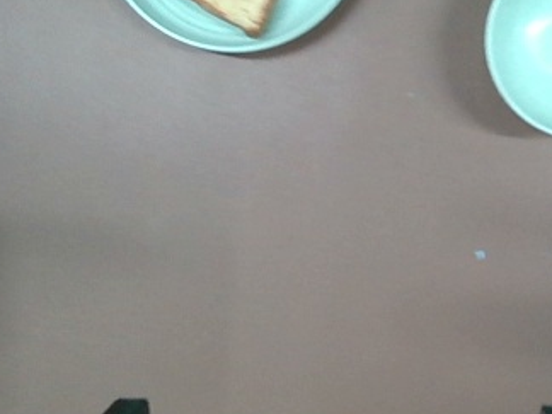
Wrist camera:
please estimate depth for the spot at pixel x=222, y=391 Maybe 0.544 metres.
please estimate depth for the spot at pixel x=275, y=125 Maybe 0.513 metres.
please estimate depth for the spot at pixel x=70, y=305 Maybe 0.560 metres.
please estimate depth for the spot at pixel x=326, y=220 Maybe 0.513 metres.
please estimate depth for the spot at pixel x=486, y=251 Maybe 0.492 metres.
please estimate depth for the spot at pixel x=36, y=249 Maybe 0.561 metres.
